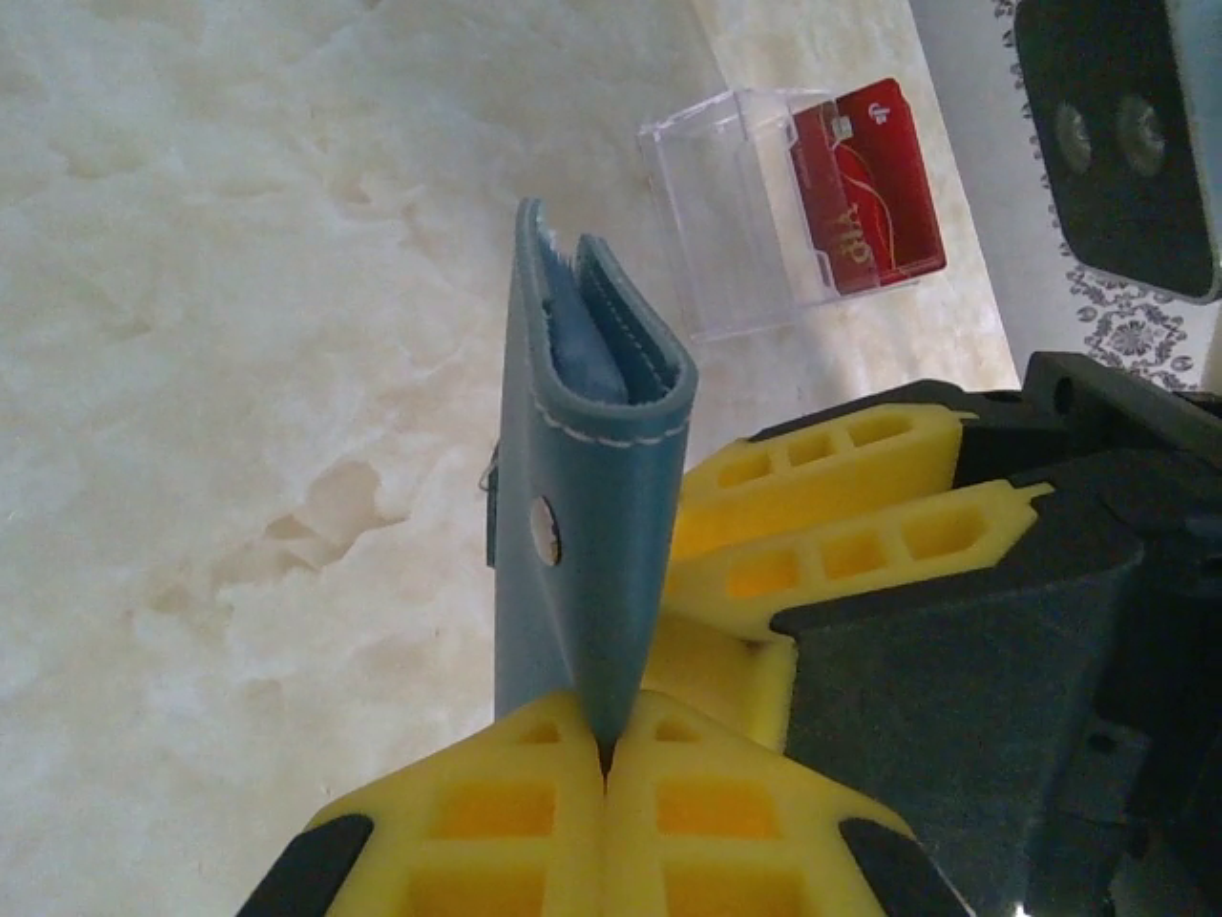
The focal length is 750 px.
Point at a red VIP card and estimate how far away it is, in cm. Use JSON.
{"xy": [860, 163], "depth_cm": 37.2}
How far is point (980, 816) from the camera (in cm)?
9.4
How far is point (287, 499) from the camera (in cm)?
23.0
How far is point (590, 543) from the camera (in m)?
0.068
